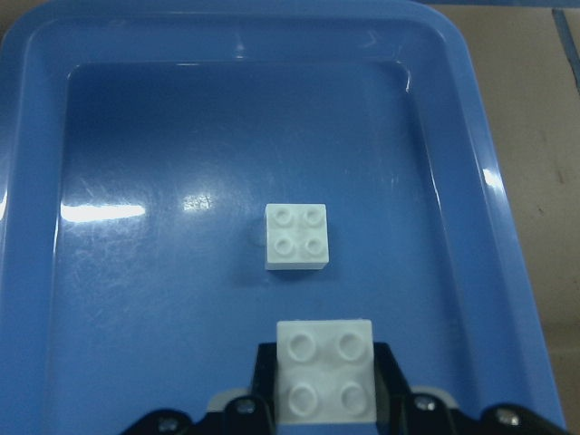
The actual distance between the point at x=443, y=233 and the point at x=557, y=372 is close to 99 millimetres.
Depth-wise, of the point at x=523, y=34 and the point at x=443, y=233, the nearer is the point at x=443, y=233.
Relative to the camera, the point at x=339, y=223 sits at a depth of 245 millimetres.
